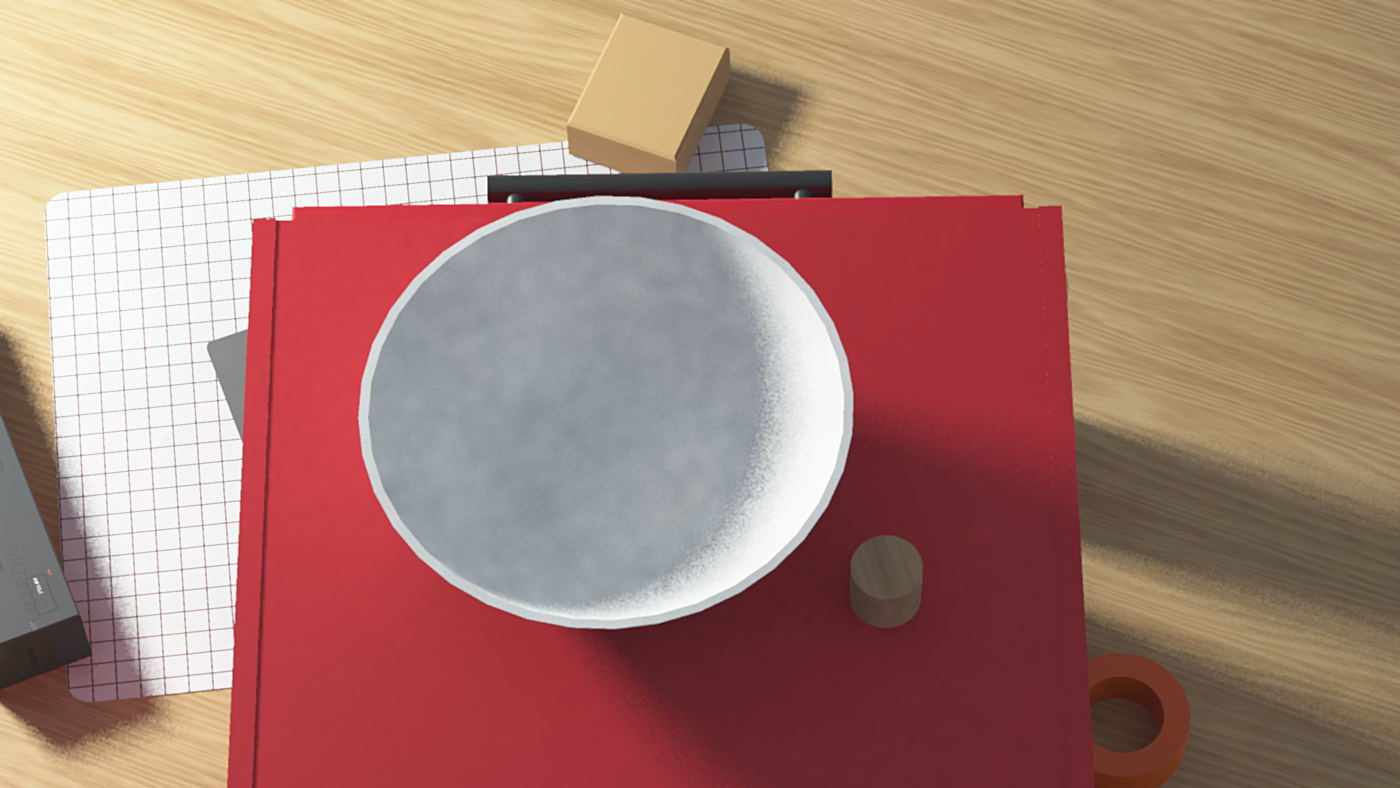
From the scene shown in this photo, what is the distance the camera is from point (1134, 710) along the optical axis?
5.767ft

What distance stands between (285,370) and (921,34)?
49.2 cm

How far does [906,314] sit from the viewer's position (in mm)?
1507

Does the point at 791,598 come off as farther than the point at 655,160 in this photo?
No

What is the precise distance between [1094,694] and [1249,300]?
0.634 feet

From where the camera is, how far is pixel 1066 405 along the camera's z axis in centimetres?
148.8

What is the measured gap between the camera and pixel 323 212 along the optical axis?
5.055ft

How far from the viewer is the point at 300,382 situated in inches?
58.95

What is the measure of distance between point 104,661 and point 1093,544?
38.8cm

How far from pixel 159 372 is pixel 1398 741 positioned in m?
0.511

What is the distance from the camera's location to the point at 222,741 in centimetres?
175.7

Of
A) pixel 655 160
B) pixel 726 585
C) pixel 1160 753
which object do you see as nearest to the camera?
pixel 726 585

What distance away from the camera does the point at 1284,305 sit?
1845 millimetres

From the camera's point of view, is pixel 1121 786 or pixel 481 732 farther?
pixel 1121 786

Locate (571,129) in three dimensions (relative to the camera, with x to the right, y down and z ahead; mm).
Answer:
(-52, -108, 1865)

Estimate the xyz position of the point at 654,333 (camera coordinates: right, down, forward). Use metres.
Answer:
(-0.015, -0.020, 1.494)

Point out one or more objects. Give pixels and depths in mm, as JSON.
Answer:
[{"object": "block", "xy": [648, 99], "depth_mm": 1868}]

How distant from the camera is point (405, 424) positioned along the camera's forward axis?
4.790ft
